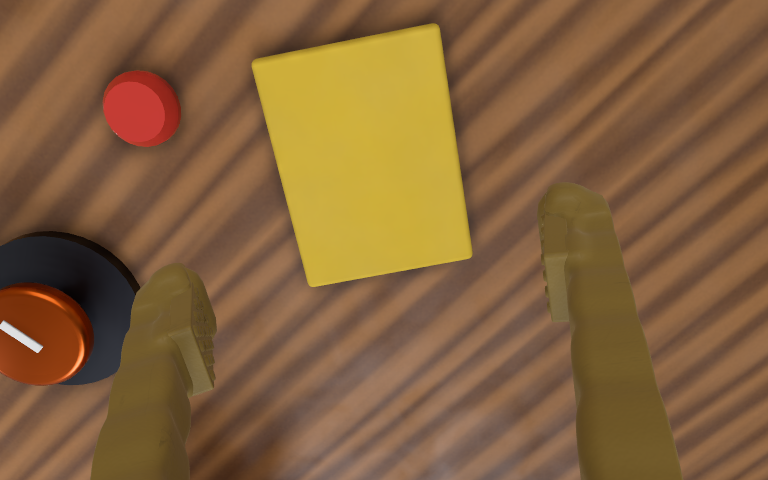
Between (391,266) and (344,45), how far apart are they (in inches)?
4.47

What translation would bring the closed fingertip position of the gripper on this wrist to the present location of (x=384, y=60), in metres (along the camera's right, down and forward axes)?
(0.004, -0.090, 0.101)

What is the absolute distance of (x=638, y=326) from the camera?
0.100m

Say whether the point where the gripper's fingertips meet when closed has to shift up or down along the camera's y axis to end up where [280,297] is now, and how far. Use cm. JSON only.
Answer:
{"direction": "down", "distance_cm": 2.6}

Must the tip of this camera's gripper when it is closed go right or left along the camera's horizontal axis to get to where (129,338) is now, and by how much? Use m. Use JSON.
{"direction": "left", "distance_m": 0.057}

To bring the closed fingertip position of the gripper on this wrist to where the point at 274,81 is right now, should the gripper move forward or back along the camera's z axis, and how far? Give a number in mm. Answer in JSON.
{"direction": "forward", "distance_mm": 103}

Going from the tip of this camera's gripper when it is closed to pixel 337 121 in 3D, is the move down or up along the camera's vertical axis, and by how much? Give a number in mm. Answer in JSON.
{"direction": "up", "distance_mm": 64}

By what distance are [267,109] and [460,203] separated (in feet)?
0.348

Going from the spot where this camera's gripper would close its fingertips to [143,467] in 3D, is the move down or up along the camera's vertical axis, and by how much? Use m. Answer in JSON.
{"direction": "down", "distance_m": 0.030}

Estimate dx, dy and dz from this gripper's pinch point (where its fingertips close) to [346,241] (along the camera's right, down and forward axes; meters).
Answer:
(-0.016, -0.005, 0.132)

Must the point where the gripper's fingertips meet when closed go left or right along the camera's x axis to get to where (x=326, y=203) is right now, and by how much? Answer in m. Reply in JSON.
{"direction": "left", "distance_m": 0.026}

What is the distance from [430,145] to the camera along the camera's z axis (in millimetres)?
289

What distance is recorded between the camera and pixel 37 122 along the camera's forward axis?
28.9 centimetres

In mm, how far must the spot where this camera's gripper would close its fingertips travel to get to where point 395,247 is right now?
135

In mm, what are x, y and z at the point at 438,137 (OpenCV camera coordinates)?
(27, -50, 288)

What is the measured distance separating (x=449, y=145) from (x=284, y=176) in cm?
8.3

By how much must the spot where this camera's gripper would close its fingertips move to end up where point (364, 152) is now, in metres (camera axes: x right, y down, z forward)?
(-0.006, -0.049, 0.116)

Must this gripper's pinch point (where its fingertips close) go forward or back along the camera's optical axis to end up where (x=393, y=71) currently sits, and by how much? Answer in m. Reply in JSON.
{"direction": "forward", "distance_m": 0.103}

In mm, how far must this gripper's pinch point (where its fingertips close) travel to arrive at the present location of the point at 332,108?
130

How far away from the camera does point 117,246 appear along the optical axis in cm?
31.3
